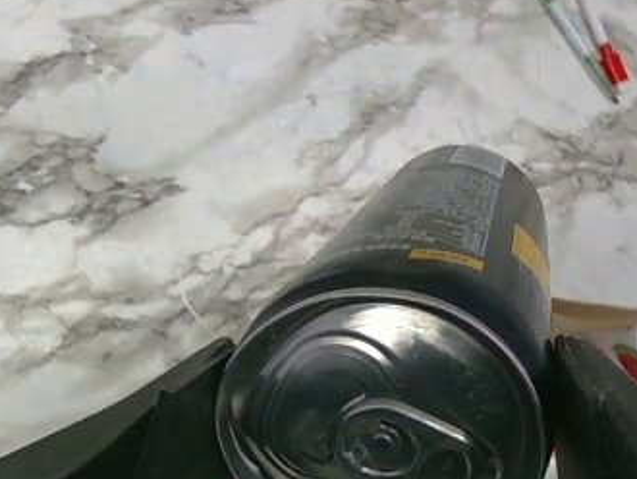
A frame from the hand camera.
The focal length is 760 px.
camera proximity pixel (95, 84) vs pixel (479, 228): pixel (479, 228)
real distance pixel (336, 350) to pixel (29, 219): 398 mm
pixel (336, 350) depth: 122 mm
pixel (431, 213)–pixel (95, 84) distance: 385 mm
